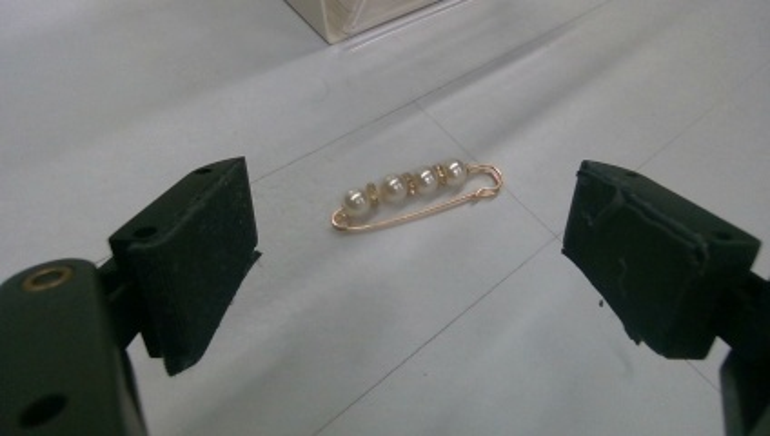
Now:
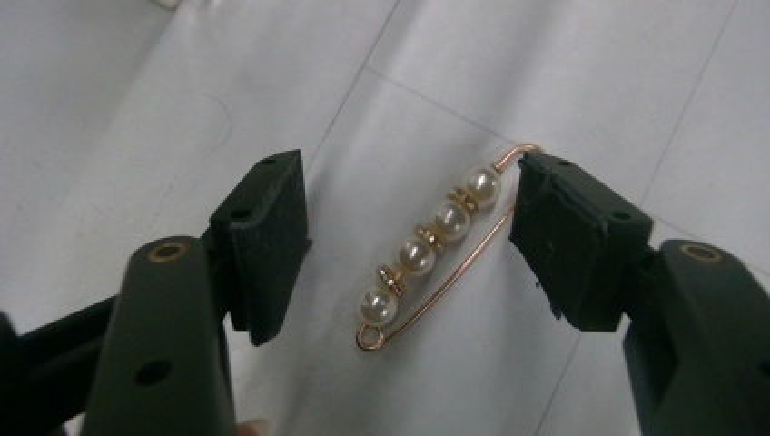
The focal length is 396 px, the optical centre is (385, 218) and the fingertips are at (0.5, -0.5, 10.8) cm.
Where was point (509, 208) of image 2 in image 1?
[471, 194]
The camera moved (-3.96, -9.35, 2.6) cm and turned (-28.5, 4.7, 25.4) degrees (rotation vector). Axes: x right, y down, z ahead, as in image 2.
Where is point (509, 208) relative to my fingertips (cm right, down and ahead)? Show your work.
Same point in image 1: (471, 194)
Lens distortion: small
Without the rotation = (471, 194) rotated by (28.5, -4.7, -25.4) degrees = (380, -57)
Shift in y = -57 - 208 = -265 px
Pixels from centre = -57 - 218 = -275 px
Depth = (focal length * move down - pixels from centre * move ahead) / shift = (396 * (-9.35) - (-275) * 2.6) / (-265) = (-3702.6 - (-715)) / (-265) = -2987.6 / (-265) = 11.3 cm
Right of the camera = (x - centre x) * depth / focal length = (509 - 385) * 11.3 / 396 = 3.5 cm
Down from the camera = (y - centre y) * depth / focal length = (208 - 218) * 11.3 / 396 = -0.3 cm
From the fingertips = (right, down, depth) - fingertips = (3.5, -0.3, 11.3) - (0.5, -0.5, 10.8) = (3.0, 0.2, 0.5) cm
Between the fingers? maybe
